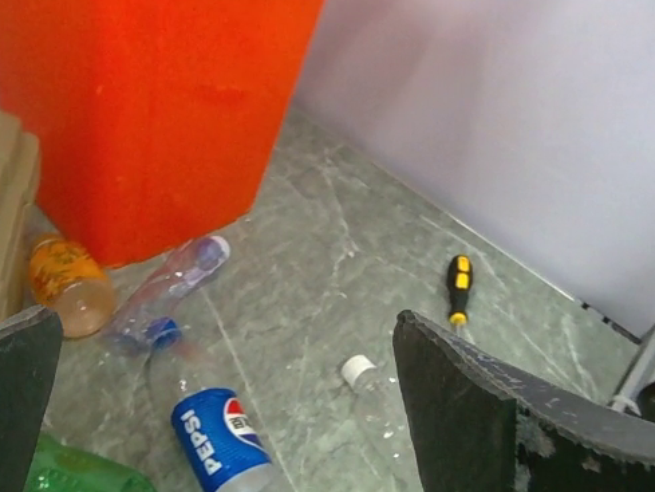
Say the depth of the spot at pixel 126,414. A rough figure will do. approximately 19 inches
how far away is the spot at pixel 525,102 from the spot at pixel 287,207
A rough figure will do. approximately 13 inches
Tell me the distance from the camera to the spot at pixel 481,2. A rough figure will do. approximately 30 inches
